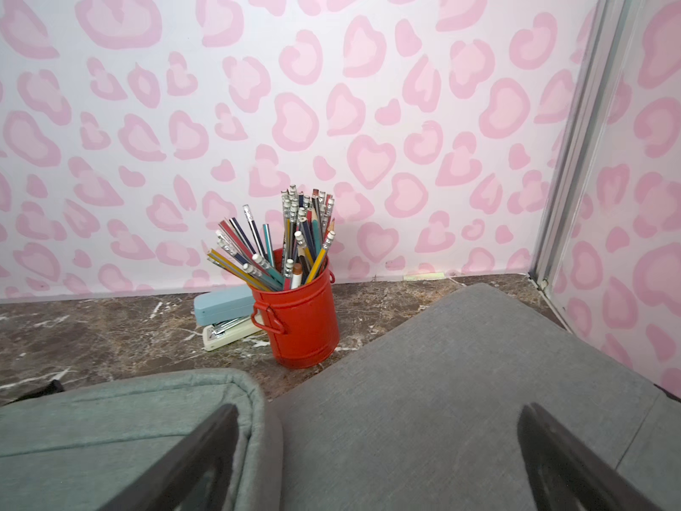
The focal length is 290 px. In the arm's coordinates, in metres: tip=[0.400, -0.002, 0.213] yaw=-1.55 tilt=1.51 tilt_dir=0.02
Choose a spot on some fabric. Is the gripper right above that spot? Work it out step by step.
Fabric: pixel (61, 449)
Where the gripper would land: below the image
Gap right in the image ≈ -0.252 m
Gap up in the image ≈ 0.061 m
Image right, in the arm's axes = (cos(yaw), sin(yaw)) = (cos(-1.55), sin(-1.55)) = (0.021, -1.000)
Image up, in the arm's axes = (-sin(yaw), cos(yaw)) = (1.000, 0.021)
Move = gap right × image right + gap up × image up = -0.252 × (0.021, -1.000) + 0.061 × (1.000, 0.021) = (0.056, 0.253) m
New position = tip + move = (0.400, -0.002) + (0.056, 0.253) = (0.456, 0.251) m
Distance to move = √(0.056² + 0.253²) = 0.259 m
Lined up (within 0.02 m)? 0.259 ≥ 0.02, so no
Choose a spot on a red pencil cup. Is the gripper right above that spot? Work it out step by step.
Red pencil cup: pixel (299, 318)
Where the gripper would land: below the image
Gap right in the image ≈ -0.100 m
Gap up in the image ≈ 0.195 m
Image right, in the arm's axes = (cos(yaw), sin(yaw)) = (cos(-1.55), sin(-1.55)) = (0.021, -1.000)
Image up, in the arm's axes = (-sin(yaw), cos(yaw)) = (1.000, 0.021)
Move = gap right × image right + gap up × image up = -0.100 × (0.021, -1.000) + 0.195 × (1.000, 0.021) = (0.193, 0.104) m
New position = tip + move = (0.400, -0.002) + (0.193, 0.104) = (0.593, 0.102) m
Distance to move = √(0.193² + 0.104²) = 0.219 m
Lined up (within 0.02 m)? 0.219 ≥ 0.02, so no
